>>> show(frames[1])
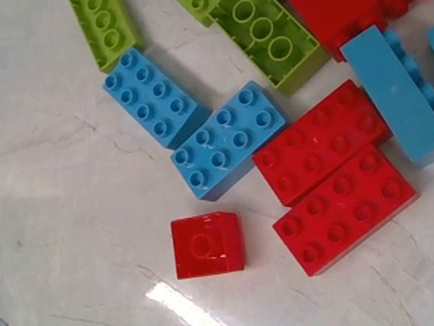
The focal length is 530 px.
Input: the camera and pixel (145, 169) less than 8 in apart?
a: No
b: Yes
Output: a
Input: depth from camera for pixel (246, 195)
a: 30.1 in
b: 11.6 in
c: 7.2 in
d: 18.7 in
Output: b
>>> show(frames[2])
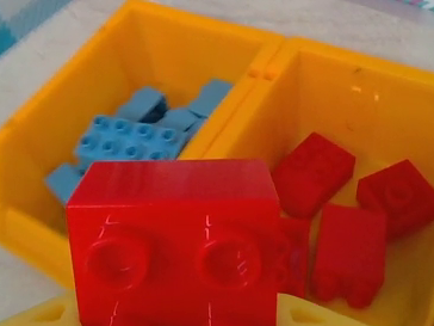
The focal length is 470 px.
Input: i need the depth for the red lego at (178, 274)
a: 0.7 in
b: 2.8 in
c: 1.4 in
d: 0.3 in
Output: b
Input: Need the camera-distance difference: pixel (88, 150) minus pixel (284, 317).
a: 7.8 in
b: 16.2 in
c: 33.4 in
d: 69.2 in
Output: a
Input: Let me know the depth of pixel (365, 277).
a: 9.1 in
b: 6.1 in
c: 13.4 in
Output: a
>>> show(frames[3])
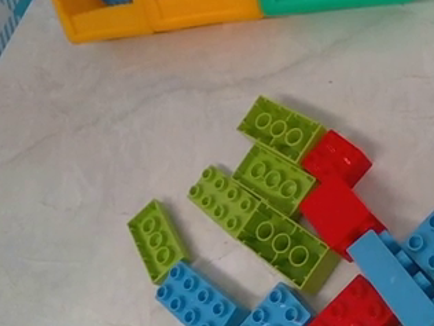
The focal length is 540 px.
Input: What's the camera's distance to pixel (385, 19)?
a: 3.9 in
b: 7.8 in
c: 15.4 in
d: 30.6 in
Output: c
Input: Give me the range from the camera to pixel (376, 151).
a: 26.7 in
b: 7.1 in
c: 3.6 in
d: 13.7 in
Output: d
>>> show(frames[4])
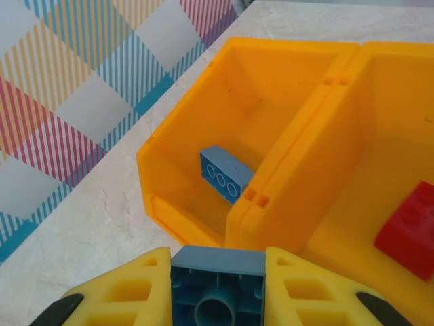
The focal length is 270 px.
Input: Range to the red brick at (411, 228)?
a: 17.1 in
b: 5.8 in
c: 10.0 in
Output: b
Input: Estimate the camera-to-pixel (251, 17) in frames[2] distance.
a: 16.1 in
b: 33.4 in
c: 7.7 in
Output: a
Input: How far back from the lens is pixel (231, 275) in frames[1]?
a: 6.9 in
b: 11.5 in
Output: b
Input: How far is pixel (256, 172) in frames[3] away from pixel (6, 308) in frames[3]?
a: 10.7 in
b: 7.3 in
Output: a
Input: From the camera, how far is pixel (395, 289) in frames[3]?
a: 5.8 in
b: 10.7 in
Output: b
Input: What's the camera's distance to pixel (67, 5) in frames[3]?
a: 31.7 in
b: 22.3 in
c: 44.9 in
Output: b
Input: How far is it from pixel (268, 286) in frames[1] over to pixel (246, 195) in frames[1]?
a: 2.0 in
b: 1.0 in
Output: a
